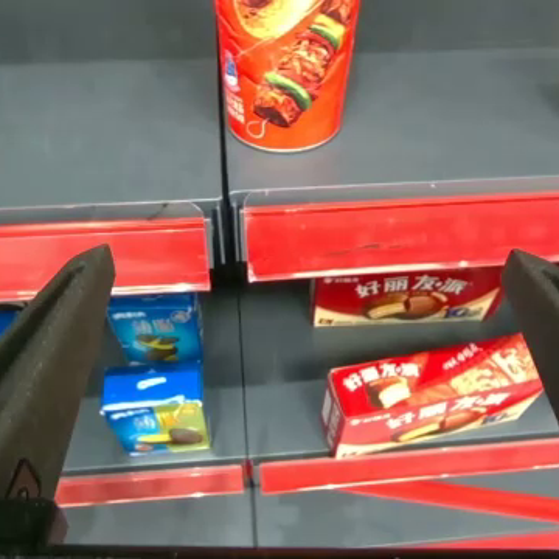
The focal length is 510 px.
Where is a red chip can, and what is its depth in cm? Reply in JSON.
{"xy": [286, 38], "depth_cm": 24.5}
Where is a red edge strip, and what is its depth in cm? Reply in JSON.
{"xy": [493, 502], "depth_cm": 97.1}
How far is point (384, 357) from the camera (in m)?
0.700
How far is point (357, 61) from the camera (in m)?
0.360
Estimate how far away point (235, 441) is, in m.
0.625
